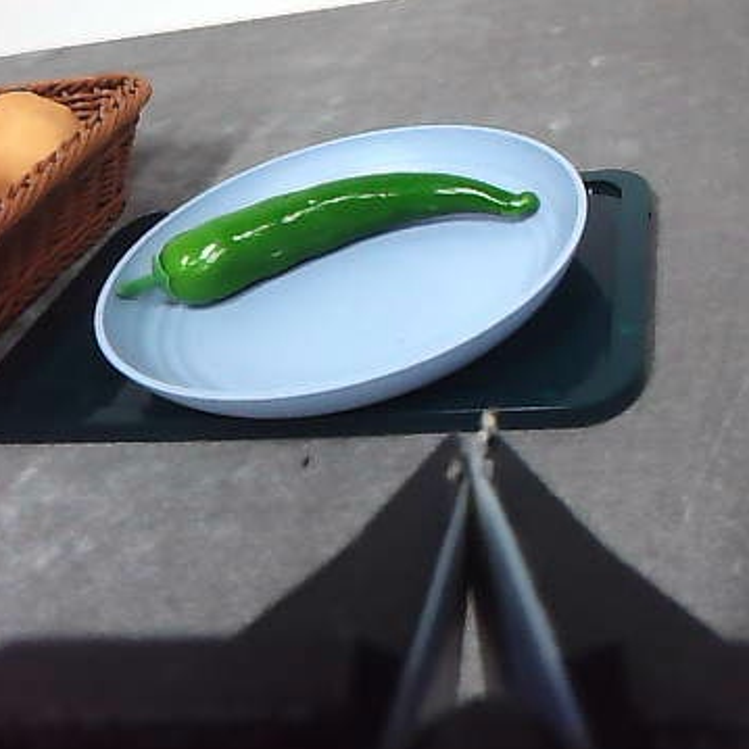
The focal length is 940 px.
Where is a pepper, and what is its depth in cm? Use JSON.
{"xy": [272, 236], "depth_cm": 40.4}
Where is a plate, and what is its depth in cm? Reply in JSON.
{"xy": [382, 316], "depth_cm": 37.6}
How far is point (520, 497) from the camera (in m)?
0.107
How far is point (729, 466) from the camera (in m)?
0.285
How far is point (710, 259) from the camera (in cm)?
37.4
